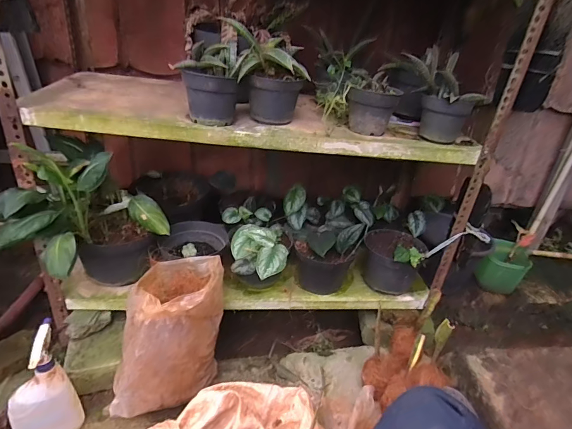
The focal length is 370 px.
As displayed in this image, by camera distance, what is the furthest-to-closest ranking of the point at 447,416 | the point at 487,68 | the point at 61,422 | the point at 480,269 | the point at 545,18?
the point at 480,269
the point at 487,68
the point at 61,422
the point at 545,18
the point at 447,416

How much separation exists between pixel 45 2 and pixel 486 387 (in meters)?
1.634

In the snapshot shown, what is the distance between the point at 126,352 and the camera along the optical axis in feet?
2.550

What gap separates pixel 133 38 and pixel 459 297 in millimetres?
1410

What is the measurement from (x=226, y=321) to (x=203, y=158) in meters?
0.555

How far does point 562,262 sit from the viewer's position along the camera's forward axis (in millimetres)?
1527

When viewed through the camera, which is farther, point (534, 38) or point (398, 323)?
point (398, 323)

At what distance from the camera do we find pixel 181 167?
51.77 inches

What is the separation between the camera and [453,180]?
1361mm

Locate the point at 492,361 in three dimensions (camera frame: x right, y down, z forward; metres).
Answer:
(0.629, 0.448, 1.083)

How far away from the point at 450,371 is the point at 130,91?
118.9 cm

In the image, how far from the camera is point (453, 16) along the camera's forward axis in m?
1.030

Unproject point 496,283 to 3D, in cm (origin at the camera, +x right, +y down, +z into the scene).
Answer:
(80.4, 26.2, 135.8)

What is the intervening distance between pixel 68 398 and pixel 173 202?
1.945 feet

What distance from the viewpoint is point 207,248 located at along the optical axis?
3.416 ft

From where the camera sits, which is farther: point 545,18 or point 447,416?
point 545,18

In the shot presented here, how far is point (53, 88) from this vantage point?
835mm

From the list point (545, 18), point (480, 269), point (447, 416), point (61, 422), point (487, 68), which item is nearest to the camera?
point (447, 416)

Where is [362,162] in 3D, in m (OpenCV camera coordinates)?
(0.231, -0.157, 1.100)

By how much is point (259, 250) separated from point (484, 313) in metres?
1.014

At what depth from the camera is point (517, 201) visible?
1.430 m

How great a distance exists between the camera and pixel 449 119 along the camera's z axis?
2.506 ft
